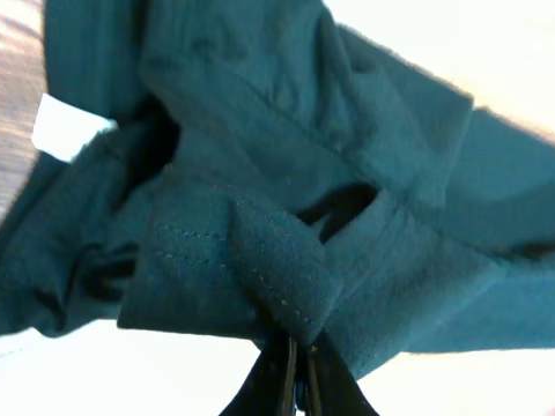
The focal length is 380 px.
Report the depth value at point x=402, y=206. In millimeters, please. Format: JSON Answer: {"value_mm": 266}
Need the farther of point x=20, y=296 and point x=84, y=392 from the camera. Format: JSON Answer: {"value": "point x=84, y=392"}
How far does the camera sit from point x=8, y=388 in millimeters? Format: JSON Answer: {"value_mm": 226}
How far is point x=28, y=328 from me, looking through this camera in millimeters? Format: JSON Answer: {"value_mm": 204}
